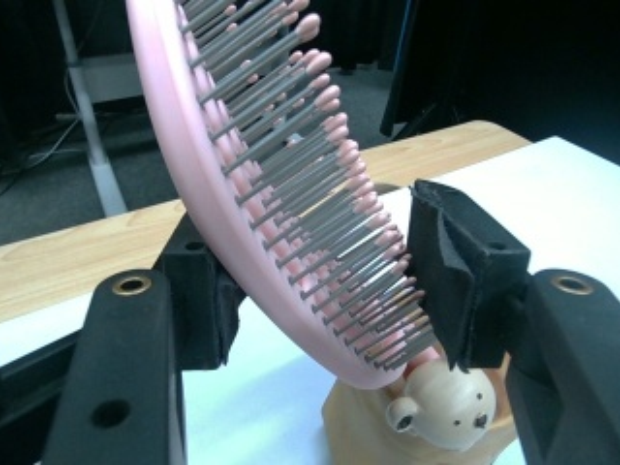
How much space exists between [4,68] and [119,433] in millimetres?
1611

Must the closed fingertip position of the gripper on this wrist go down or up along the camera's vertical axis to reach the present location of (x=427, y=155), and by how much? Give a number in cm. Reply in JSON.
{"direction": "up", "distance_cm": 8.9}

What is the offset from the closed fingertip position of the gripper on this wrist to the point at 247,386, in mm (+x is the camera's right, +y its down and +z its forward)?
(-42, 82, 117)

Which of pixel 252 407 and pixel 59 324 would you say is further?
pixel 59 324

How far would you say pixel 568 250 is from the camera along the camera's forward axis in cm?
34.3

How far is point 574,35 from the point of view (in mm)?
1006

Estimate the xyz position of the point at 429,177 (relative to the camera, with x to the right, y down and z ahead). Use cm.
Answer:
(12.5, -5.8, 44.6)

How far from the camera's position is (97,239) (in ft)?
1.083

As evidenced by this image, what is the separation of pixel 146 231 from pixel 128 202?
115.9 cm

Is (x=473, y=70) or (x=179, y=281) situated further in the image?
(x=473, y=70)

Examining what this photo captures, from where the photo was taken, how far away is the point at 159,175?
5.028ft

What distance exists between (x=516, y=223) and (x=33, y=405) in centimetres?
37.7

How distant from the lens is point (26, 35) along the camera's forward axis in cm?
125.4

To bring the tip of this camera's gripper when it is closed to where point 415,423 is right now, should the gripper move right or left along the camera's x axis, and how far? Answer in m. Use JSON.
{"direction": "right", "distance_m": 0.024}

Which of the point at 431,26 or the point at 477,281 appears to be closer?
the point at 477,281

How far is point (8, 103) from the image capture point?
1.315 m

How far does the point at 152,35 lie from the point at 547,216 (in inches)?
15.36

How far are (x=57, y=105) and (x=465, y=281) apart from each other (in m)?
1.913

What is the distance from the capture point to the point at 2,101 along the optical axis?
124.8 centimetres

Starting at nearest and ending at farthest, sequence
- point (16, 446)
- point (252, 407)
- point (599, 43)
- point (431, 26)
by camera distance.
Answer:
1. point (16, 446)
2. point (252, 407)
3. point (599, 43)
4. point (431, 26)

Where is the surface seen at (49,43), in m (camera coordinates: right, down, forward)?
(-0.854, -0.618, 1.346)

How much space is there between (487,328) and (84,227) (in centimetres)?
34.0

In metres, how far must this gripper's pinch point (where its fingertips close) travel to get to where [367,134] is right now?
1.780

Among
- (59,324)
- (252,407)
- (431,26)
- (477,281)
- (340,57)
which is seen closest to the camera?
(477,281)

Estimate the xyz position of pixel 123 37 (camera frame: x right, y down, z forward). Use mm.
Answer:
(-639, -665, 1413)

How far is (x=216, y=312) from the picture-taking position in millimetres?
84

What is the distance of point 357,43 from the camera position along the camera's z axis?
228.2cm
